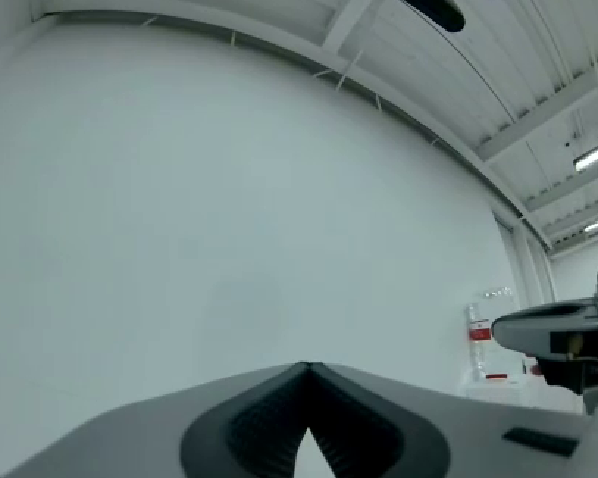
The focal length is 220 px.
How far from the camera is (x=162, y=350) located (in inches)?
17.63

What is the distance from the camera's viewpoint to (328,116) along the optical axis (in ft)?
3.769

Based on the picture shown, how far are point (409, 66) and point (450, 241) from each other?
1279 mm

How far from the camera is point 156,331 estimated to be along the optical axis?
46.1 cm

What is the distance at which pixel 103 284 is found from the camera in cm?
44.7

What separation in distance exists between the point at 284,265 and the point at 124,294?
451mm

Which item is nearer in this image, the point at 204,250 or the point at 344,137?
the point at 204,250

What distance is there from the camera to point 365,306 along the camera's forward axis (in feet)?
2.444

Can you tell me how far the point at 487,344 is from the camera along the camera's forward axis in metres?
0.809

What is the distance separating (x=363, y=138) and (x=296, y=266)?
92.4cm

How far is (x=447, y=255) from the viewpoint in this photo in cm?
112.6

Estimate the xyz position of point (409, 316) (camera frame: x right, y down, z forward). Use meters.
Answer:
(0.450, 0.313, 0.815)

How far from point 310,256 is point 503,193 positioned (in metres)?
3.179

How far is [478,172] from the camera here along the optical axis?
6.684 ft

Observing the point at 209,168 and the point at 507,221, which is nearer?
the point at 209,168

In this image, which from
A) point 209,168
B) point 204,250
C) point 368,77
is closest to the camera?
point 204,250

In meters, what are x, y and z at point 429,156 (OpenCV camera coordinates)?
(1.042, -0.678, 1.596)

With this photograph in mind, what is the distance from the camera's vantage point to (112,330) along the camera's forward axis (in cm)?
41.6

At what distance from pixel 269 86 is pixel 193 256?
3.238 feet

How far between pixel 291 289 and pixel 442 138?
189.6 cm

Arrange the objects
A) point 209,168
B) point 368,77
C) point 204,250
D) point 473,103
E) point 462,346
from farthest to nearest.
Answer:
1. point 473,103
2. point 368,77
3. point 462,346
4. point 209,168
5. point 204,250

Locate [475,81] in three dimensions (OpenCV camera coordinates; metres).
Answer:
(1.395, -1.300, 1.311)

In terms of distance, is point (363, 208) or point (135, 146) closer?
point (135, 146)
